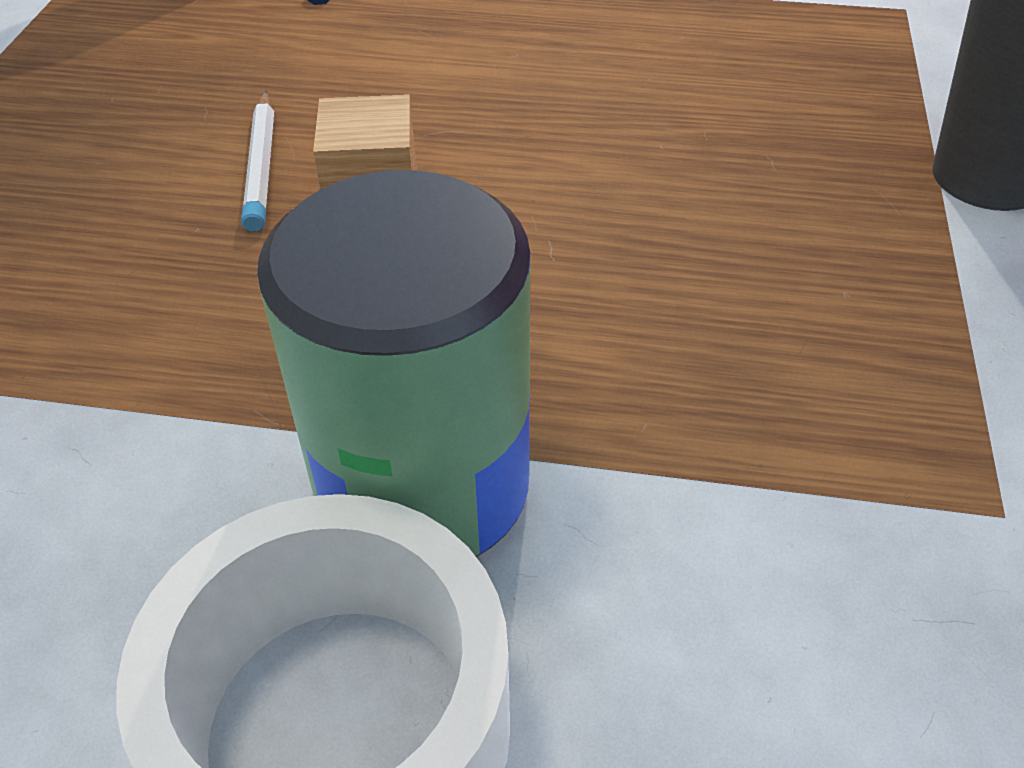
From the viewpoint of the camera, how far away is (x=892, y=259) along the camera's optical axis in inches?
17.12

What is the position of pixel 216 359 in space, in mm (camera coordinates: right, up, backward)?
(-115, 10, -399)

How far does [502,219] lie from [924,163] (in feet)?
0.937

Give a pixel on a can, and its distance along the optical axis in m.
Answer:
(407,345), 0.254 m

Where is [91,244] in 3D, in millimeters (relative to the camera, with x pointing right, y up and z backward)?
(-184, 61, -446)

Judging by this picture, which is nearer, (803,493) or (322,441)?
(322,441)

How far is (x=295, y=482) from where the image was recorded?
14.13 inches

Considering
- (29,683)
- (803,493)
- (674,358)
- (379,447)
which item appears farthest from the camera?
(674,358)

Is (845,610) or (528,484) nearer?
(845,610)

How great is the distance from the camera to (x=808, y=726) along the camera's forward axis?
29.8cm

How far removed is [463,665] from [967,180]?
330mm

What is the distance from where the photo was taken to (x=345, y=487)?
0.993 ft

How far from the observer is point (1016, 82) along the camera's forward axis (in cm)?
40.8

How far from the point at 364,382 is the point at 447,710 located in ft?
0.277

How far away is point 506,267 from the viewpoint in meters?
0.268

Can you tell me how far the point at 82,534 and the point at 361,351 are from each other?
0.153m

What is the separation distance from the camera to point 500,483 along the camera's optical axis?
1.033 feet

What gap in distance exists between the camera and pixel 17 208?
0.464 meters
